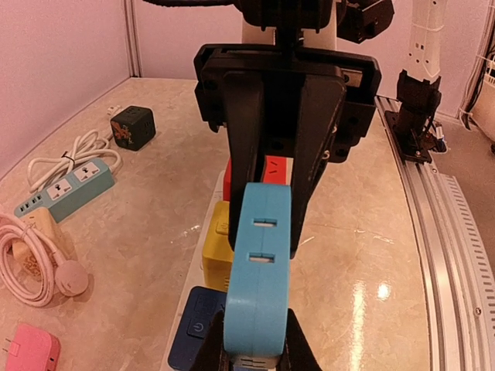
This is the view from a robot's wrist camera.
Operator: Is the teal power strip to the gripper's left or to its right?
Robot: Left
Operator: How far forward is the black cube, measured from the fingertips along where the gripper points? [cm]
Robot: 35 cm
Operator: How far forward along the gripper's axis does the teal power strip sit relative to the gripper's fingertips? [cm]
Robot: 22 cm
Operator: TCP to the adapter near (35, 348), side/vertical/depth components? [cm]
Robot: 21 cm to the left, 13 cm down, 3 cm forward
Operator: Am I to the right of the black cube, meaning I should slide left? Yes or no?
Robot: Yes
